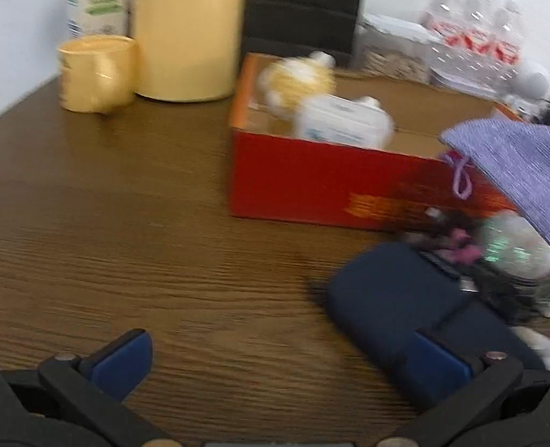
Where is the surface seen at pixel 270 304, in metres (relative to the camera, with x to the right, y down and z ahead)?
(-0.003, 0.049, 0.239)

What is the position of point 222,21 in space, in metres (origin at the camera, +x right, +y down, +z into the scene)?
(-0.065, -0.247, 0.446)

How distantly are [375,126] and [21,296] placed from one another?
0.27 meters

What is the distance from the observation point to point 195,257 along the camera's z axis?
0.26m

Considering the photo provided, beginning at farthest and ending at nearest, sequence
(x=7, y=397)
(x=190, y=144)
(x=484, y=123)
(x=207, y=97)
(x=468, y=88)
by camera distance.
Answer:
(x=468, y=88)
(x=207, y=97)
(x=190, y=144)
(x=484, y=123)
(x=7, y=397)

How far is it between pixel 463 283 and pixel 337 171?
0.11 m

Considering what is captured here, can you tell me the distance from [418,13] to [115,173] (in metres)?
0.59

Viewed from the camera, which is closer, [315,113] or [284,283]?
[284,283]

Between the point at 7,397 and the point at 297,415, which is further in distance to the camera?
the point at 297,415

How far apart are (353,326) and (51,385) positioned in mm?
168

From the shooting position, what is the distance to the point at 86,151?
1.188 feet

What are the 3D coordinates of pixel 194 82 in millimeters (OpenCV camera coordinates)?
(-100, -173, 469)

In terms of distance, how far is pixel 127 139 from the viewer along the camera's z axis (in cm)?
38.9

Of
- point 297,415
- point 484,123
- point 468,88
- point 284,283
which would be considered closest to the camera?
point 297,415

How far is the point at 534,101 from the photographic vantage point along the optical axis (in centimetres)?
64.2

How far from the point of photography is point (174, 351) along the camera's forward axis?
0.20 meters

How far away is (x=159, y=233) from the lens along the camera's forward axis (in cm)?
27.9

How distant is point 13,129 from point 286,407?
426 millimetres

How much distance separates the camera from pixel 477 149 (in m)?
0.20

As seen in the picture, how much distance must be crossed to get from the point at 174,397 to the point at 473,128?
0.22 m

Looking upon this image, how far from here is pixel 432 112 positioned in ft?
1.57

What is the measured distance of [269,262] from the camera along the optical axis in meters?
0.27
